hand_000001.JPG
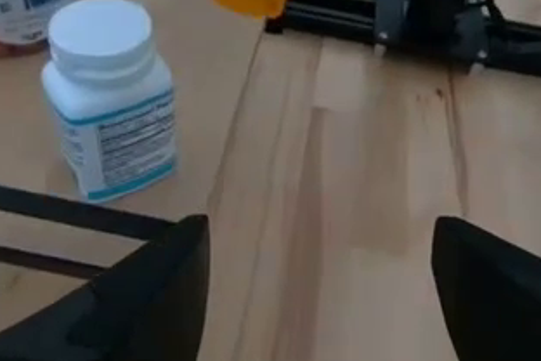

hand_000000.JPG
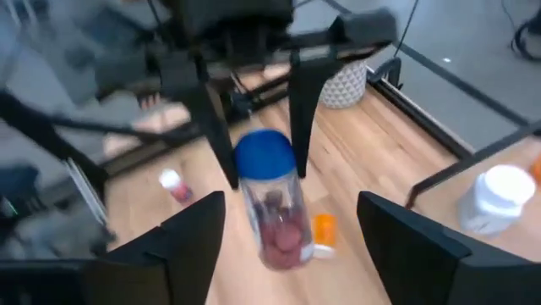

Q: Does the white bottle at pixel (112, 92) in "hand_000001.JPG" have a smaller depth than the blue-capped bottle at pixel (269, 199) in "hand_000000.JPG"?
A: nope
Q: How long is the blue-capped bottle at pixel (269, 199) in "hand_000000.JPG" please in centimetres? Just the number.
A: 9.3
